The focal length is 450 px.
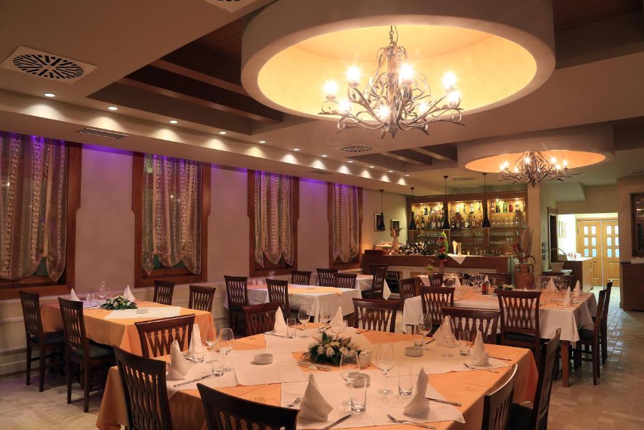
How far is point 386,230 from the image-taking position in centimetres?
1167

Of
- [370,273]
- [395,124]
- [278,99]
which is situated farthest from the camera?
[370,273]

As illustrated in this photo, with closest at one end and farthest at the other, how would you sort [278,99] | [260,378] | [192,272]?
[260,378] < [278,99] < [192,272]

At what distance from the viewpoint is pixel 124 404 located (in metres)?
2.33

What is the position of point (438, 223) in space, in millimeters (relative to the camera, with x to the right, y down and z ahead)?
(3154, 240, 12245)

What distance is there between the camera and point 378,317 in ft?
13.1

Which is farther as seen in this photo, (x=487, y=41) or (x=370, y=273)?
(x=370, y=273)

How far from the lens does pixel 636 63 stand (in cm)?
336

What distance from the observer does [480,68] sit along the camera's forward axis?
395 cm

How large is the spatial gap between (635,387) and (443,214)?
25.9 ft

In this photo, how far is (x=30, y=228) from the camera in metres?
5.43

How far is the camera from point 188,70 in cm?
398

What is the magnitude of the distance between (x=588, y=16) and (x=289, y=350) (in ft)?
10.7

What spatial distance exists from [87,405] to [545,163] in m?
6.63

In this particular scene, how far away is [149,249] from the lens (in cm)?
664

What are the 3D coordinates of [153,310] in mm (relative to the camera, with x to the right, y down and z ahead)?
(-1802, 1020, 4786)

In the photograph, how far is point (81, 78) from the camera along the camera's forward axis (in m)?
3.67

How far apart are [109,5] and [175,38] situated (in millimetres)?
473

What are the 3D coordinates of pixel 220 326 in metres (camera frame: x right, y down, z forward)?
(-1.65, 1.81, 7.31)

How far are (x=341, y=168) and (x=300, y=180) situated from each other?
124 centimetres

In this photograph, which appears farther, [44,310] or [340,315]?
[44,310]

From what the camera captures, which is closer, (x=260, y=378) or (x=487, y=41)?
(x=260, y=378)

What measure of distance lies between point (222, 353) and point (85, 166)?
4.59 metres
